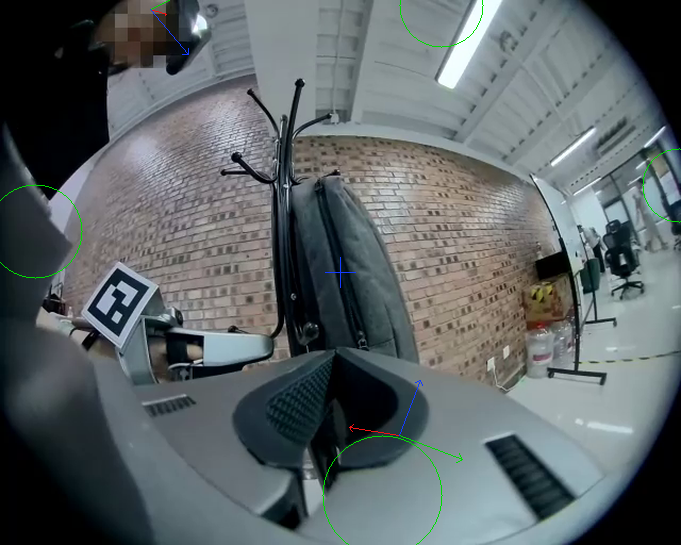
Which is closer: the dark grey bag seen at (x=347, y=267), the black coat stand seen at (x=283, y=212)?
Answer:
The dark grey bag.
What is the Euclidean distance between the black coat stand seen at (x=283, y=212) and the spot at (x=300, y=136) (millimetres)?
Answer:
1260 millimetres.
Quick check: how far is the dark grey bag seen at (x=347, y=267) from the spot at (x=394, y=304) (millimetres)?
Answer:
71 millimetres.
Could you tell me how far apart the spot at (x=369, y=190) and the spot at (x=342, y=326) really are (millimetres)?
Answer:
1061 millimetres.
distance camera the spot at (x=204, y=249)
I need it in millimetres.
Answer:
773 millimetres.
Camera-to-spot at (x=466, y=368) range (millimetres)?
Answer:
816 millimetres.
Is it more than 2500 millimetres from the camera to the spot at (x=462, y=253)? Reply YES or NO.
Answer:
NO.
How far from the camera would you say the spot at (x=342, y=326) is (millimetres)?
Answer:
162 millimetres.
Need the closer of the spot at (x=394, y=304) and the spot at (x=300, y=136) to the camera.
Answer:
The spot at (x=394, y=304).
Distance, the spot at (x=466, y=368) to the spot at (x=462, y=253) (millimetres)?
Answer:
817 millimetres.
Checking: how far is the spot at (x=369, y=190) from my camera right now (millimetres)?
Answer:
1014 millimetres.
